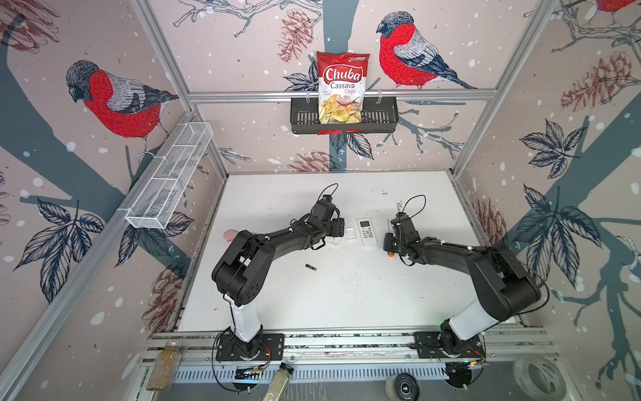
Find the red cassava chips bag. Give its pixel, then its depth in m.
(342, 76), 0.842 m
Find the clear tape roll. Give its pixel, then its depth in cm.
(536, 377), 71.2 cm
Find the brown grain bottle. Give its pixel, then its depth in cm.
(161, 377), 66.5 cm
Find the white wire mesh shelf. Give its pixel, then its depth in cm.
(166, 178), 78.5 cm
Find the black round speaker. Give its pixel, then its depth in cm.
(400, 386), 59.5 cm
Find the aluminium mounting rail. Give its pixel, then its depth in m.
(353, 346), 0.758 m
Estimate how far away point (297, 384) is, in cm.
68.7
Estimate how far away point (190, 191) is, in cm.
99.7
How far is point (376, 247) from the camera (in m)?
0.964
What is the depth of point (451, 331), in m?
0.654
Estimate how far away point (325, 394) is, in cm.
67.4
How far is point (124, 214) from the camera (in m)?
0.638
